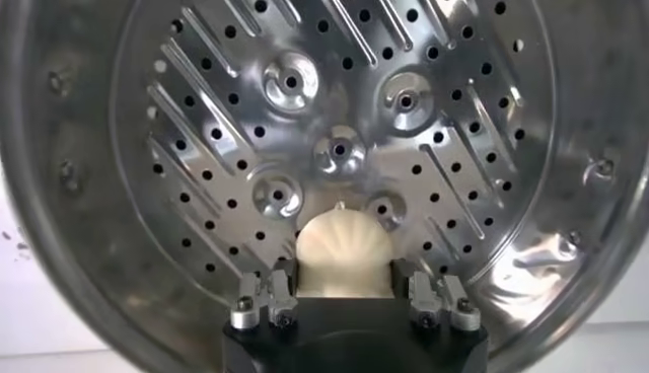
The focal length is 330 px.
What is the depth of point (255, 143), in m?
0.211
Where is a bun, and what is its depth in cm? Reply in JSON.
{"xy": [344, 258], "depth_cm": 21.6}
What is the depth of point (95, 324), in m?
0.163
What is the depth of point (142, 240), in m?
0.216
